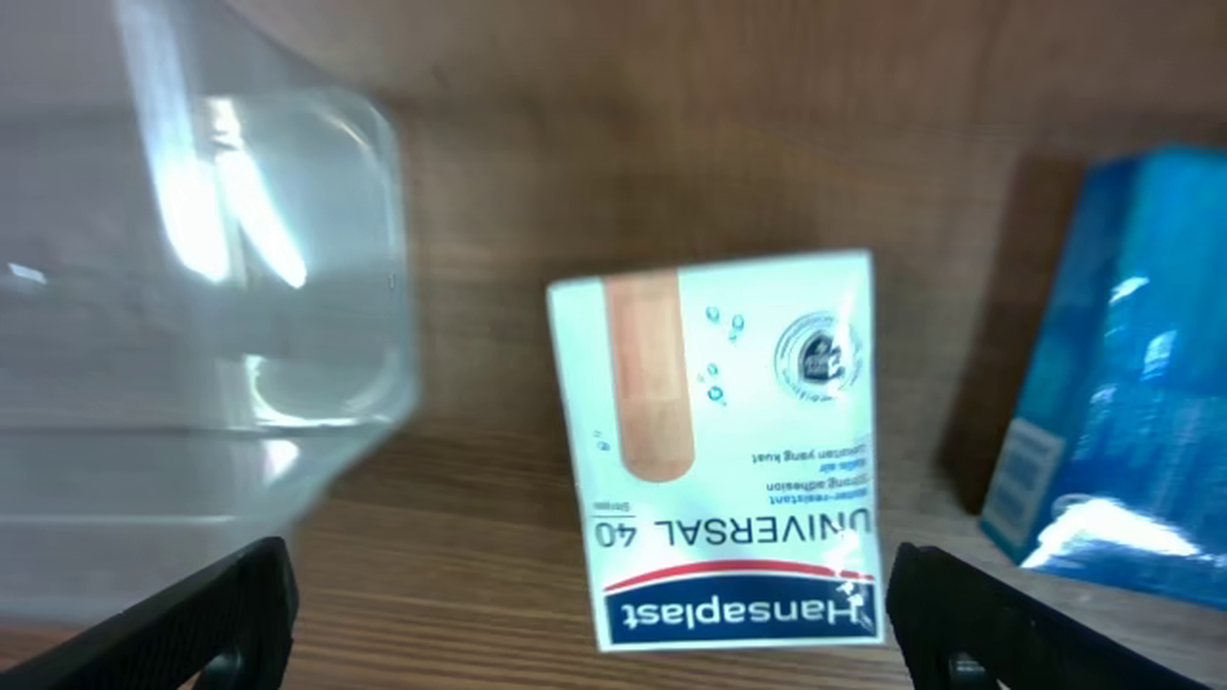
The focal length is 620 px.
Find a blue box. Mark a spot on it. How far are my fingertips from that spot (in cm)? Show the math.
Where the fingertips would meet: at (606, 571), depth ~ 9.5 cm
Blue box: at (1105, 506), depth ~ 16.0 cm
Ahead = object depth - fingertip depth = 16.0 - 9.5 = 6.5 cm
Right of the fingertips ~ 12.9 cm
Down from the fingertips ~ 0.8 cm
Straight-line distance = sqrt(ahead**2 + right**2 + down**2) = sqrt(6.5**2 + 12.9**2 + 0.8**2) = 14.5 cm
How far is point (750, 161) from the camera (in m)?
0.186
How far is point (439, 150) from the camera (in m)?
0.197
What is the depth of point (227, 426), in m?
0.223
